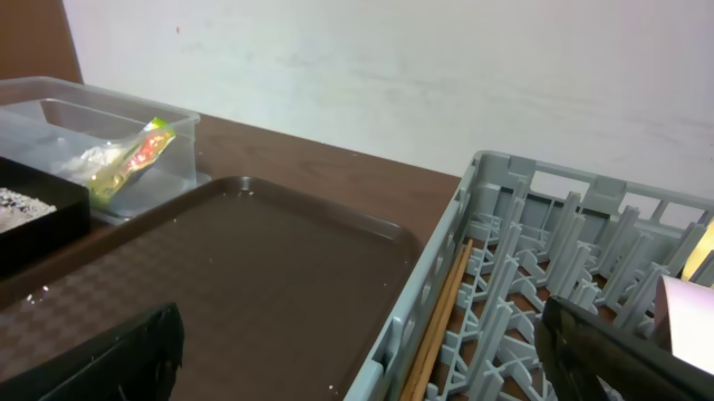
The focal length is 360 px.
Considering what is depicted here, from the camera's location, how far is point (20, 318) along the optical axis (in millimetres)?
288

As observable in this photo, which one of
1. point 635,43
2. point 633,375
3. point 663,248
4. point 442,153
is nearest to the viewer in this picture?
point 633,375

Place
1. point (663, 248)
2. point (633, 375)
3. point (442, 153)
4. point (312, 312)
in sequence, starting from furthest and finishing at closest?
point (442, 153), point (663, 248), point (312, 312), point (633, 375)

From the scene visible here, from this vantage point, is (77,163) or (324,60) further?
(324,60)

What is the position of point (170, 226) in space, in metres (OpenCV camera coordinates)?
(-0.209, 0.032, 0.411)

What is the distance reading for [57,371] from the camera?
0.198 feet

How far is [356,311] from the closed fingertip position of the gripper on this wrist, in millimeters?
240

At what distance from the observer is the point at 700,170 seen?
1.495 ft

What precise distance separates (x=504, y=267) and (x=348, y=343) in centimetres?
13.7

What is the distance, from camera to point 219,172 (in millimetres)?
545

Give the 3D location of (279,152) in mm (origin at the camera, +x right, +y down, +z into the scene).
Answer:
(-129, -82, 632)

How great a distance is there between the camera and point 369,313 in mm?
325

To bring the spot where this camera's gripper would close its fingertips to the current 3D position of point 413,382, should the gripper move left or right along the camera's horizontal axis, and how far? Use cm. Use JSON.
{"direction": "right", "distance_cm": 4.2}

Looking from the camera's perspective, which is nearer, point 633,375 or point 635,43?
point 633,375

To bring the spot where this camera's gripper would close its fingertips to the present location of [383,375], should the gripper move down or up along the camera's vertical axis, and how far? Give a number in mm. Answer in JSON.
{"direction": "down", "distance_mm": 52}

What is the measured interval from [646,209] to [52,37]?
46.68 inches

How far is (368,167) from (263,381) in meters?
0.398

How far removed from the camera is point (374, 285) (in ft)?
1.168

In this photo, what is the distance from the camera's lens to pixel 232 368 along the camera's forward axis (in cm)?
26.7

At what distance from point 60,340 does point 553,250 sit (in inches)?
18.55

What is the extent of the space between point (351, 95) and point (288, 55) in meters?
0.138

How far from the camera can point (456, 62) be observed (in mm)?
527

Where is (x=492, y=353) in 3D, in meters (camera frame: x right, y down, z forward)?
(0.093, 0.104, 0.241)

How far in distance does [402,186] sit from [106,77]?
31.20 inches

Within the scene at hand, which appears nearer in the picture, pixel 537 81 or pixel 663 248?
pixel 663 248

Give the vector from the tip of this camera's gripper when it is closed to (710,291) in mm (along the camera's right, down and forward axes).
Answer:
(198, 17, 104)

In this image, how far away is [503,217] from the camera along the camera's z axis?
44.6 centimetres
